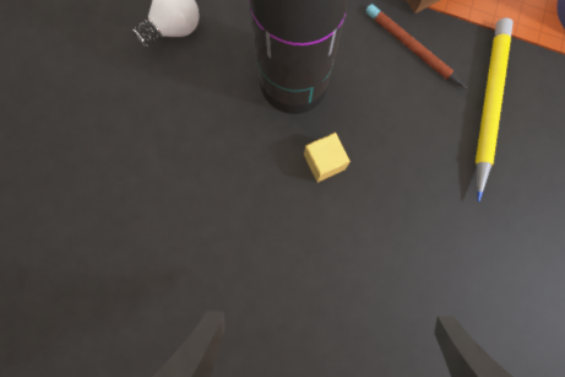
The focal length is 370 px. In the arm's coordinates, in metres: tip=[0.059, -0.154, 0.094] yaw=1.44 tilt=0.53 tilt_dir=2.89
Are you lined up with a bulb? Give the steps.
Bulb: pixel (169, 16)
Spot straight below the gripper: (311, 300)
Gap right in the image ≈ -0.102 m
Gap up in the image ≈ 0.188 m
Image right, in the arm's axes = (cos(yaw), sin(yaw)) = (cos(1.44), sin(1.44)) = (0.130, 0.991)
Image up, in the arm's axes = (-sin(yaw), cos(yaw)) = (-0.991, 0.130)
Move = gap right × image right + gap up × image up = -0.102 × (0.130, 0.991) + 0.188 × (-0.991, 0.130) = (-0.200, -0.077) m
New position = tip + move = (0.059, -0.154) + (-0.200, -0.077) = (-0.141, -0.231) m
Length of the move = √((-0.200)² + (-0.077)²) = 0.214 m
Lined up (within 0.02 m)? 0.214 ≥ 0.02, so no
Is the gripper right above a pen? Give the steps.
Pen: pixel (413, 44)
Spot straight below the gripper: (311, 300)
Gap right in the image ≈ 0.073 m
Gap up in the image ≈ 0.193 m
Image right, in the arm's axes = (cos(yaw), sin(yaw)) = (cos(1.44), sin(1.44)) = (0.130, 0.991)
Image up, in the arm's axes = (-sin(yaw), cos(yaw)) = (-0.991, 0.130)
Move = gap right × image right + gap up × image up = 0.073 × (0.130, 0.991) + 0.193 × (-0.991, 0.130) = (-0.182, 0.097) m
New position = tip + move = (0.059, -0.154) + (-0.182, 0.097) = (-0.123, -0.057) m
Length of the move = √((-0.182)² + 0.097²) = 0.206 m
Lined up (within 0.02 m)? 0.206 ≥ 0.02, so no
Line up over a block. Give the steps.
Block: pixel (326, 157)
Spot straight below the gripper: (311, 300)
Gap right in the image ≈ 0.007 m
Gap up in the image ≈ 0.096 m
Image right, in the arm's axes = (cos(yaw), sin(yaw)) = (cos(1.44), sin(1.44)) = (0.130, 0.991)
Image up, in the arm's axes = (-sin(yaw), cos(yaw)) = (-0.991, 0.130)
Move = gap right × image right + gap up × image up = 0.007 × (0.130, 0.991) + 0.096 × (-0.991, 0.130) = (-0.094, 0.019) m
New position = tip + move = (0.059, -0.154) + (-0.094, 0.019) = (-0.035, -0.135) m
Length of the move = √((-0.094)² + 0.019²) = 0.096 m
Already lined up (within 0.02 m)? 0.096 ≥ 0.02, so no
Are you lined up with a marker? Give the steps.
Marker: pixel (493, 102)
Spot straight below the gripper: (311, 300)
Gap right in the image ≈ 0.132 m
Gap up in the image ≈ 0.146 m
Image right, in the arm's axes = (cos(yaw), sin(yaw)) = (cos(1.44), sin(1.44)) = (0.130, 0.991)
Image up, in the arm's axes = (-sin(yaw), cos(yaw)) = (-0.991, 0.130)
Move = gap right × image right + gap up × image up = 0.132 × (0.130, 0.991) + 0.146 × (-0.991, 0.130) = (-0.128, 0.150) m
New position = tip + move = (0.059, -0.154) + (-0.128, 0.150) = (-0.069, -0.004) m
Length of the move = √((-0.128)² + 0.150²) = 0.197 m
Lined up (within 0.02 m)? 0.197 ≥ 0.02, so no
